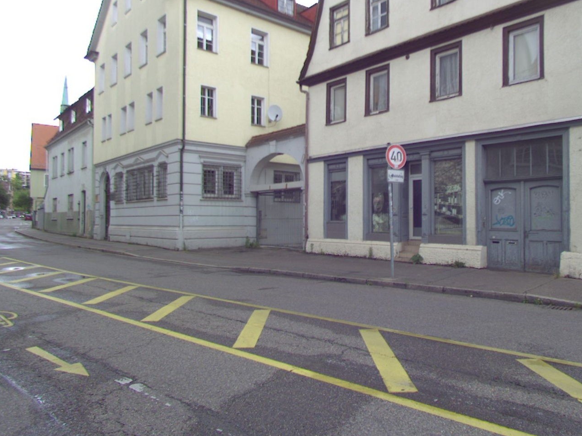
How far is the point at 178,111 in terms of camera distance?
19.3 meters

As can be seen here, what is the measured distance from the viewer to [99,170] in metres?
27.9

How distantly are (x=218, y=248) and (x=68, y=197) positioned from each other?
19.0 metres

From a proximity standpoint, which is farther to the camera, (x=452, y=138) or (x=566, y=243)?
(x=452, y=138)

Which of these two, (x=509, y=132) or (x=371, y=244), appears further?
(x=371, y=244)

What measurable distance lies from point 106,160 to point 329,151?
15.2 m

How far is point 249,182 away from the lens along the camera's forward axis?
21109 millimetres

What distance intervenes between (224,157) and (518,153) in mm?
12346

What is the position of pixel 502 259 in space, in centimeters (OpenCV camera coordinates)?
(566, 108, 1175)

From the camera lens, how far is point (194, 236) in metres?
19.8

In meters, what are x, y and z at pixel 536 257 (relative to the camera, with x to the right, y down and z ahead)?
(6.23, 0.97, 11.03)

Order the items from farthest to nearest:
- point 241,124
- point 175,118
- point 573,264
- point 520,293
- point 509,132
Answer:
point 241,124 → point 175,118 → point 509,132 → point 573,264 → point 520,293

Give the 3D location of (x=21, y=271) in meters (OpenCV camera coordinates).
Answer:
(-7.42, 1.43, 13.27)

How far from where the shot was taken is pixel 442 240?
13.0 m

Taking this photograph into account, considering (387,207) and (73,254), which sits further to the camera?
(73,254)

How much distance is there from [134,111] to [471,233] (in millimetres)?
17646

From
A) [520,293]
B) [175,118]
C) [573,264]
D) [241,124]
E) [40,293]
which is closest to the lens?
[520,293]

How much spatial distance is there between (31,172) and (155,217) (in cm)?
4263

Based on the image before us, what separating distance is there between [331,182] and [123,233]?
1278cm

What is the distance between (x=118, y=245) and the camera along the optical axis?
916 inches

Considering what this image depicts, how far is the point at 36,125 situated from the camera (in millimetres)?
61103

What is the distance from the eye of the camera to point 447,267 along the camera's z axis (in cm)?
1239

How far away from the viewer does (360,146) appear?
50.8 ft
